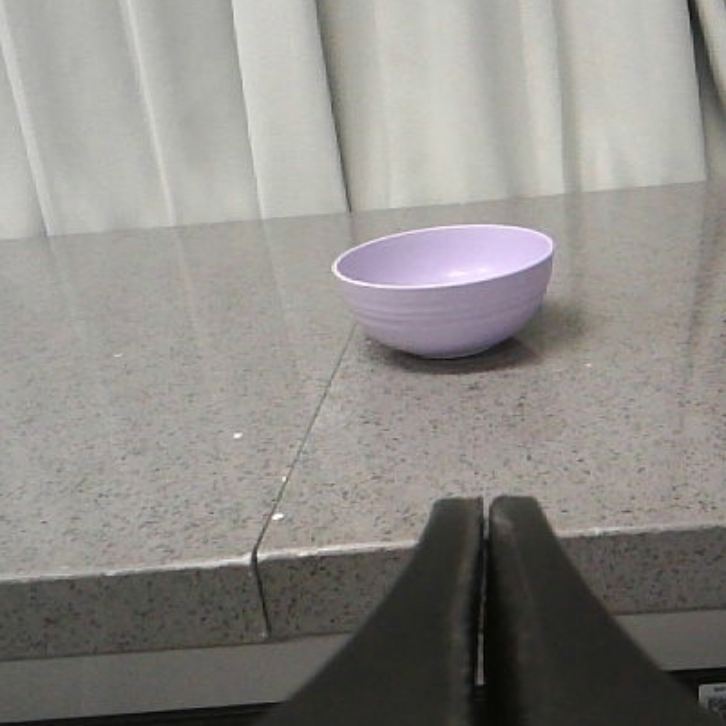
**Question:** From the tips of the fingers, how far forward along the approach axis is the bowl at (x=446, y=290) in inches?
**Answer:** Estimated 14.0in.

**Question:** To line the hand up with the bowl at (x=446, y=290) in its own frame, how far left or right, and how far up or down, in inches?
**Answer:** Go 0.7in to the left and 3.0in down.

